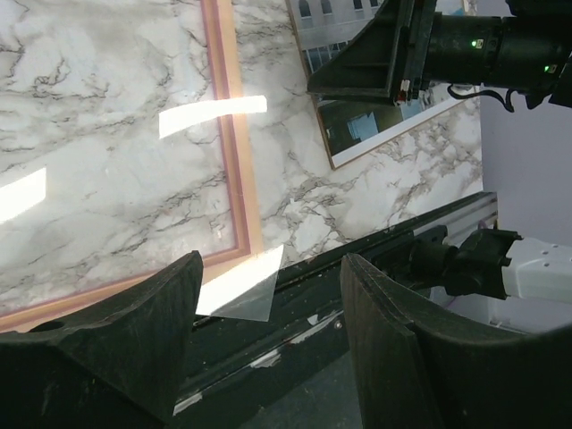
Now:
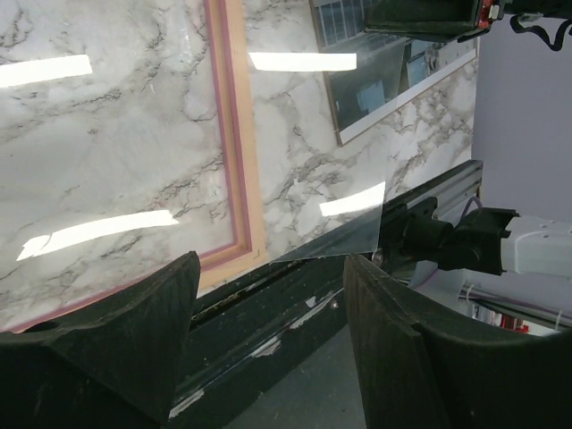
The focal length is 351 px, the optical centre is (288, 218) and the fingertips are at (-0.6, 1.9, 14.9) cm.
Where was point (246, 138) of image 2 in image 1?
[243, 160]
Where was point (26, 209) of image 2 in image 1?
[53, 208]
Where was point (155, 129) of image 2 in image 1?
[161, 149]
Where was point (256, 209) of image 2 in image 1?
[255, 223]
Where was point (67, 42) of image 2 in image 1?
[94, 81]
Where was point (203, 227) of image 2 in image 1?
[203, 235]
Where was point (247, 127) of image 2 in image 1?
[244, 150]
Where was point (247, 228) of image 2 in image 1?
[246, 238]
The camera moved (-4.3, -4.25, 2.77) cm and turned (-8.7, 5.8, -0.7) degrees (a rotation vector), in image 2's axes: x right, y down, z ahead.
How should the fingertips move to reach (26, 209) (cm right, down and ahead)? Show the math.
In image 1: (53, 208)
Lens distortion: small
With the camera's turn undone = (53, 208) rotated by (8.7, -5.8, 0.7) degrees = (-7, 148)
Disparity in y = 148 - 209 = -61 px
Pixels from centre = 148 - 218 = -70 px
Depth = (focal length * move down - pixels from centre * move ahead) / disparity = (351 * (-4.25) - (-70) * 2.77) / (-61) = (-1491.75 - (-193.9)) / (-61) = -1297.85 / (-61) = 21.3 cm
Right of the camera ≈ -16.1 cm
Down from the camera ≈ -0.6 cm
Offset = (right, down, depth) - fingertips = (-16.1, -0.6, 21.3) - (-0.6, 1.9, 14.9) = (-15.5, -2.5, 6.4) cm
Is that point where the fingertips would close? no
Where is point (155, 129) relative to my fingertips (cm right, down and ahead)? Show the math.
In image 1: (161, 149)
Lens distortion: small
With the camera's turn undone = (161, 149) rotated by (8.7, -5.8, 0.7) degrees = (114, 85)
Disparity in y = 85 - 129 = -44 px
Pixels from centre = 85 - 218 = -133 px
Depth = (focal length * move down - pixels from centre * move ahead) / disparity = (351 * (-4.25) - (-133) * 2.77) / (-44) = (-1491.75 - (-368.41)) / (-44) = -1123.34 / (-44) = 25.5 cm
Right of the camera ≈ -9.8 cm
Down from the camera ≈ -6.6 cm
Offset = (right, down, depth) - fingertips = (-9.8, -6.6, 25.5) - (-0.6, 1.9, 14.9) = (-9.2, -8.5, 10.6) cm
Is that point where the fingertips would close? no
